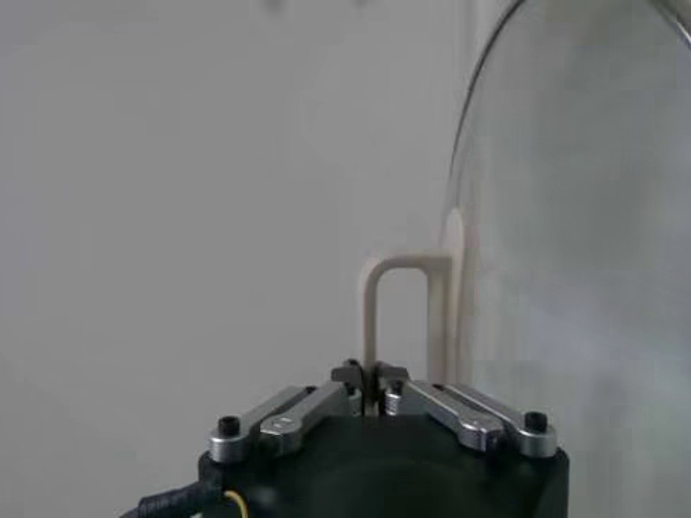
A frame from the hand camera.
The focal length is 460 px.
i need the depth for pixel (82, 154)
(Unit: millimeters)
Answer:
approximately 541 millimeters
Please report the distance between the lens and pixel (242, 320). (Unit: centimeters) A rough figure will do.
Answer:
approximately 57 centimeters
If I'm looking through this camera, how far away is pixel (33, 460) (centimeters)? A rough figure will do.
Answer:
approximately 57 centimeters
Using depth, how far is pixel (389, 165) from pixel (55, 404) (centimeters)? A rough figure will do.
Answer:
approximately 51 centimeters
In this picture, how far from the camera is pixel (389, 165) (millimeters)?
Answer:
approximately 552 millimeters
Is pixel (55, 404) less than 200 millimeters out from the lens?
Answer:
no
